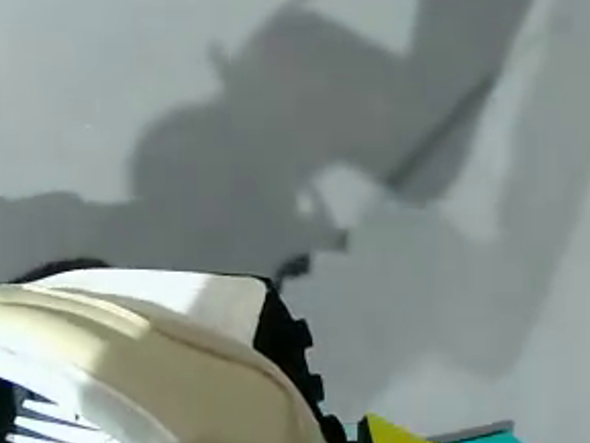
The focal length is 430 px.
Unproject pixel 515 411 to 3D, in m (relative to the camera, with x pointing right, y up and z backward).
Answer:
(0.213, -0.185, -0.354)

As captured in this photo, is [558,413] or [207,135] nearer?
[207,135]

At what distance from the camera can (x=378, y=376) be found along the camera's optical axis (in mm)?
340

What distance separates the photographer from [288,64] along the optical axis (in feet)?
1.092

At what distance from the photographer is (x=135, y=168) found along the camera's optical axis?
322 mm

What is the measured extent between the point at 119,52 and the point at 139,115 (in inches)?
2.41

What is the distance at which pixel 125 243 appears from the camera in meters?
0.321

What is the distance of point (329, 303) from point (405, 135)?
5.88 inches

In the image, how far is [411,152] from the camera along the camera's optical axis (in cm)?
34.3

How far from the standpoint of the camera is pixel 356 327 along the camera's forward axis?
33.8cm

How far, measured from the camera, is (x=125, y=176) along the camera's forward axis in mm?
321

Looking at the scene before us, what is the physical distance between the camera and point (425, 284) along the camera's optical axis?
0.344 m

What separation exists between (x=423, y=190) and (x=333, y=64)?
0.128 metres

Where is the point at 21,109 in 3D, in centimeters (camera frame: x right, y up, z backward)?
(-23.8, 10.0, -31.1)

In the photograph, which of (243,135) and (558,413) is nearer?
(243,135)

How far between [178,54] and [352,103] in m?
0.147

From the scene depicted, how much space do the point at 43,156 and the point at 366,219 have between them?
273 mm

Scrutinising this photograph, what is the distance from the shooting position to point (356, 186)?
0.338 meters

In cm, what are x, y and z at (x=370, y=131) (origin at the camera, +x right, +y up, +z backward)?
(5.9, 7.3, -33.9)

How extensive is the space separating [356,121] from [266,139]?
0.239ft
